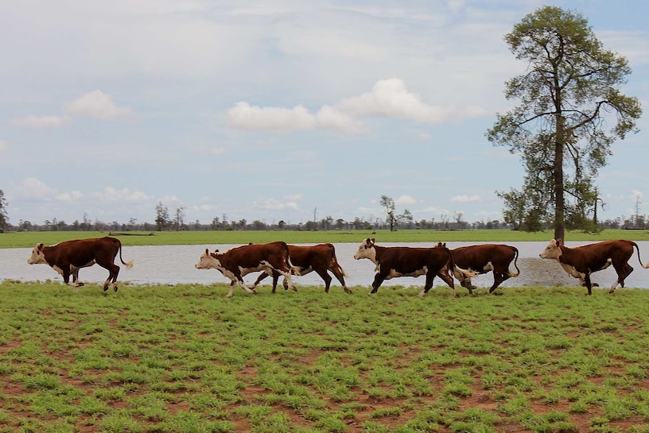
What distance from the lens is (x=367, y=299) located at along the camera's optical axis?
17.6 m

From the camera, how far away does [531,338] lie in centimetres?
1264

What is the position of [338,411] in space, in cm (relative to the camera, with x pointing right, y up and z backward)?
(19, -267, -895)

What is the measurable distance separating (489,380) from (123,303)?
1016 centimetres

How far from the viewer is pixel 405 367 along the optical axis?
35.9 feet

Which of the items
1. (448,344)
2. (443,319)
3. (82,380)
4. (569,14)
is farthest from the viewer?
(569,14)

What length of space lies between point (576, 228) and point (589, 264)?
16982 mm

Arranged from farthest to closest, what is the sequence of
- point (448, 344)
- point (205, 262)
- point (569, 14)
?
point (569, 14)
point (205, 262)
point (448, 344)

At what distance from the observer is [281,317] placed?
1485 cm

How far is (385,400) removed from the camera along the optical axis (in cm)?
943

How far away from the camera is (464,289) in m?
20.5

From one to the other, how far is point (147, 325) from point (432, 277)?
8008mm

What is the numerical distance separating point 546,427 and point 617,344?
4.67 meters

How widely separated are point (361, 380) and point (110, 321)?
6.67 metres

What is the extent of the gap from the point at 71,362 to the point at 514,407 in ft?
23.8

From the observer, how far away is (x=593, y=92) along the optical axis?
34.0 meters

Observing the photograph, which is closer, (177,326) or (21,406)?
(21,406)

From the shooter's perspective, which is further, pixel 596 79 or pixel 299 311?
pixel 596 79

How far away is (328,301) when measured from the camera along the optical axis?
17274 millimetres

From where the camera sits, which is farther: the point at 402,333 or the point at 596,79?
the point at 596,79

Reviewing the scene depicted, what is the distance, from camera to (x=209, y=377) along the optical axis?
409 inches

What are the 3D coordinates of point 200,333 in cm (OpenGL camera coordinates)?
(-255, -239, -1334)

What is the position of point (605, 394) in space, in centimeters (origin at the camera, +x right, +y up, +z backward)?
(404, -256, -938)
